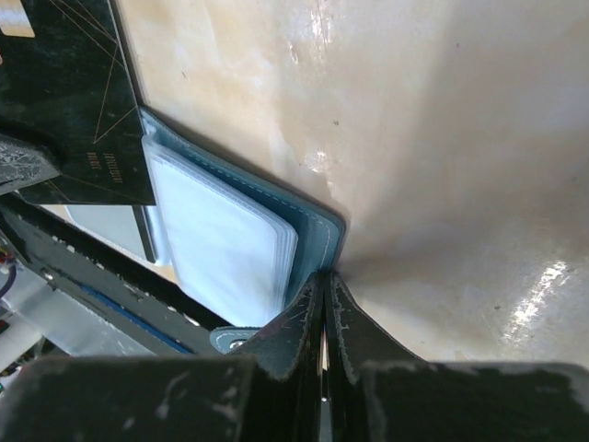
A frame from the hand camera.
1. how much left or right till im lined up with the dark VIP card
About 3.6 in left, I think.
2. if the hand moves 2 in straight ahead, does it still fall short of the dark VIP card
No.
